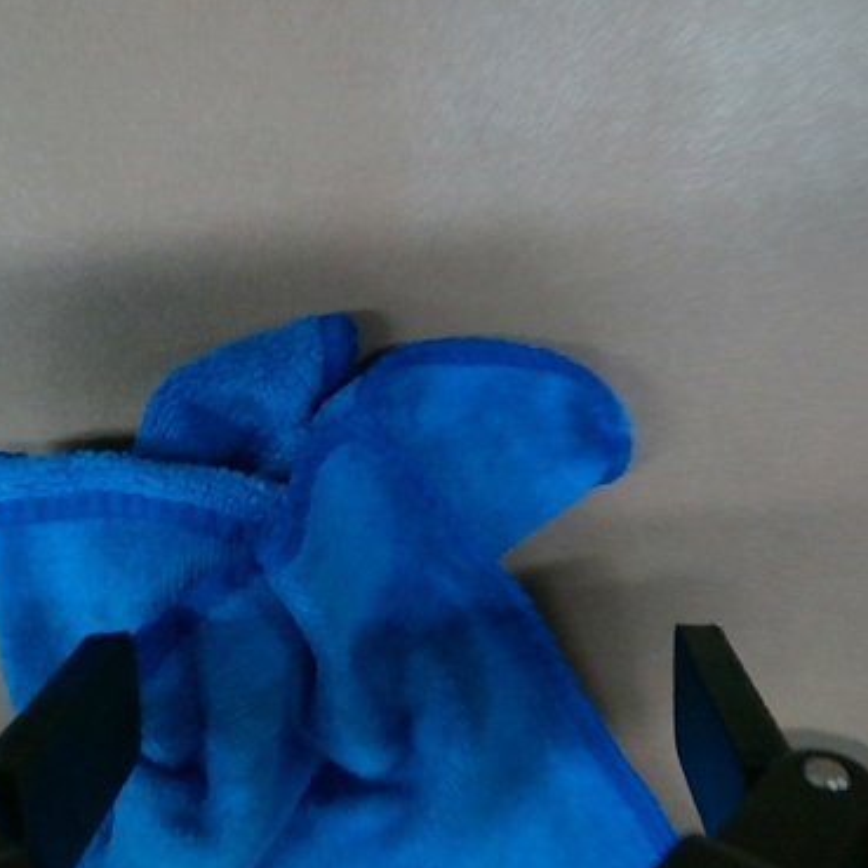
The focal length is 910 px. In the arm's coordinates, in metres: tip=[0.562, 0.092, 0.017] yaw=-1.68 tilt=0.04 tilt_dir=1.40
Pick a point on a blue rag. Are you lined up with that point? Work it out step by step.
Blue rag: at (363, 704)
Where the gripper would land: (406, 645)
Offset right in the image ≈ -0.007 m
Offset up in the image ≈ -0.008 m
Image right, in the arm's axes = (cos(yaw), sin(yaw)) = (cos(-1.68), sin(-1.68)) = (-0.109, -0.994)
Image up, in the arm's axes = (-sin(yaw), cos(yaw)) = (0.994, -0.109)
Move = offset right × image right + offset up × image up = -0.007 × (-0.109, -0.994) + (-0.008) × (0.994, -0.109) = (-0.007, 0.008) m
Goal = tip + move = (0.562, 0.092) + (-0.007, 0.008) = (0.555, 0.100) m
Length of the move = √((-0.007)² + 0.008²) = 0.011 m
Lined up (within 0.02 m)? 0.011 < 0.02, so yes
